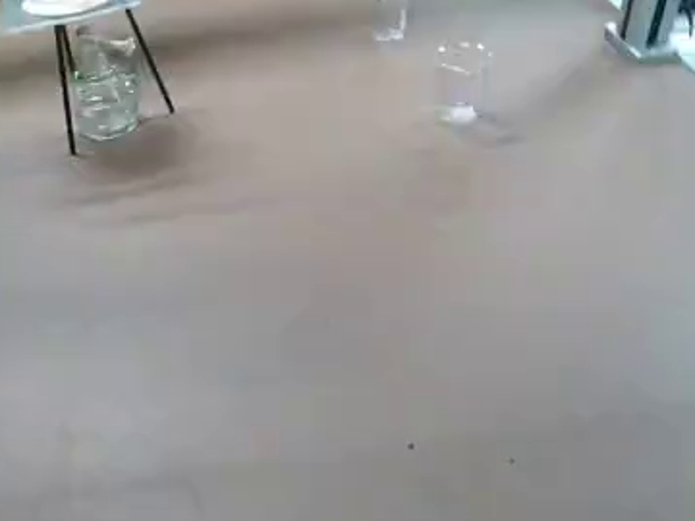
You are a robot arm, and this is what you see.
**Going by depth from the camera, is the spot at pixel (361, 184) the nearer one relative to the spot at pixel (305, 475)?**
no

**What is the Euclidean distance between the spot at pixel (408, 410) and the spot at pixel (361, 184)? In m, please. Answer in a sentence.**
In the real scene, the spot at pixel (408, 410) and the spot at pixel (361, 184) are separated by 0.247 metres, point to point.

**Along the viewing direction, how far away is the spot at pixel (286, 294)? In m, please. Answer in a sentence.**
Seen from the camera, the spot at pixel (286, 294) lies at a depth of 0.545 metres.

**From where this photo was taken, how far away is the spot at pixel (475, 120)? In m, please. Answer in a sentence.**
The camera depth at the spot at pixel (475, 120) is 0.722 metres.

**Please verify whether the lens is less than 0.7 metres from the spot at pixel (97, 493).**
yes

